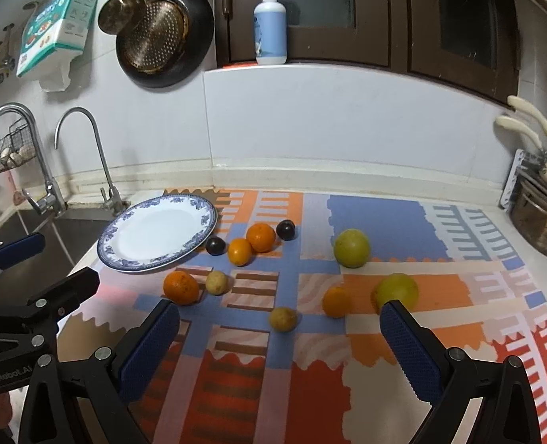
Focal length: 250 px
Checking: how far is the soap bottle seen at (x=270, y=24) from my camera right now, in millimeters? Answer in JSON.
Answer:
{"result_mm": 333}
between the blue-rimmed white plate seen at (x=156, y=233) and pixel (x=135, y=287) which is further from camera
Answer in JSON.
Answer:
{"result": "blue-rimmed white plate seen at (x=156, y=233)"}
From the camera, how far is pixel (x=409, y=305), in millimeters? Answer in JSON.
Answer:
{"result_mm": 209}
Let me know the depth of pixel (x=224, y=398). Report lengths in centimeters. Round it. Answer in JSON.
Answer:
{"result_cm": 17}
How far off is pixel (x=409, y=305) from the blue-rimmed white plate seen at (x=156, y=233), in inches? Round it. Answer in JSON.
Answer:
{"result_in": 15}
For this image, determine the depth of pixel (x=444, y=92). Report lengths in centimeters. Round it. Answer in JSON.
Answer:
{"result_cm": 34}
